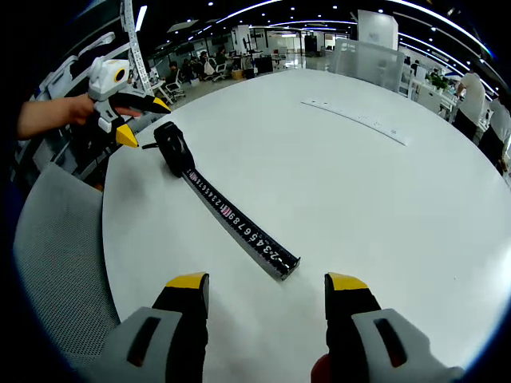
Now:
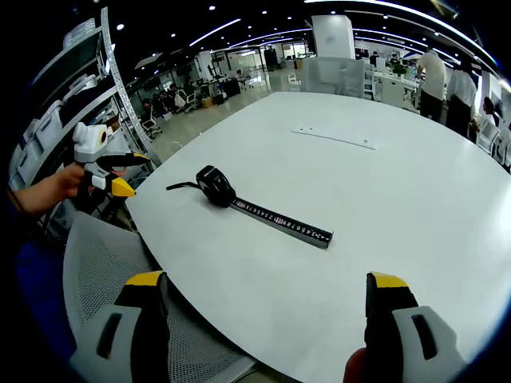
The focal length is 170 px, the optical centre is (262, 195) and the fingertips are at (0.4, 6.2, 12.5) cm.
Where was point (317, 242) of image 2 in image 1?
[268, 267]
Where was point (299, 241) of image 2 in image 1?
[245, 253]
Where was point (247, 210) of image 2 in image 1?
[196, 185]
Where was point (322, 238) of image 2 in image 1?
[278, 261]
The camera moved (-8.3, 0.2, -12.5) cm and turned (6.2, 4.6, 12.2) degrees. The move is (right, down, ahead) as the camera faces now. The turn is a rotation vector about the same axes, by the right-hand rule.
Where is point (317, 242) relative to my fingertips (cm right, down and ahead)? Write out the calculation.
Same point in image 1: (268, 267)
Lens distortion: small
Without the rotation = (268, 267) rotated by (-6.2, -4.6, -12.2) degrees = (272, 288)
Parallax in y = 288 - 242 = 46 px
Pixels from centre = 288 - 195 = 93 px
Depth = (focal length * move down - pixels from centre * move ahead) / parallax = (170 * 0.2 - 93 * (-12.5)) / 46 = (34 - (-1162.5)) / 46 = 1196.5 / 46 = 26.0 cm
Right of the camera: about 9.1 cm
Down from the camera: about 7.7 cm
From the fingertips = (right, down, depth) - fingertips = (9.1, 7.7, 26.0) - (0.4, 6.2, 12.5) = (8.7, 1.5, 13.5) cm
Between the fingers? no
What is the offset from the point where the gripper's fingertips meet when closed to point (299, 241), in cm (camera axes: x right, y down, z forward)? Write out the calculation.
Same point in image 1: (245, 253)
Lens distortion: small
Without the rotation = (245, 253) rotated by (-6.2, -4.6, -12.2) degrees = (245, 279)
Parallax in x = 245 - 299 = -54 px
Pixels from centre = 245 - 262 = -17 px
Depth = (focal length * move right - pixels from centre * move ahead) / parallax = (170 * (-8.3) - (-17) * (-12.5)) / (-54) = (-1411 - 212.5) / (-54) = -1623.5 / (-54) = 30.1 cm
Right of the camera: about 7.0 cm
Down from the camera: about 8.4 cm
From the fingertips = (right, down, depth) - fingertips = (7.0, 8.4, 30.1) - (0.4, 6.2, 12.5) = (6.6, 2.2, 17.6) cm
Between the fingers? no
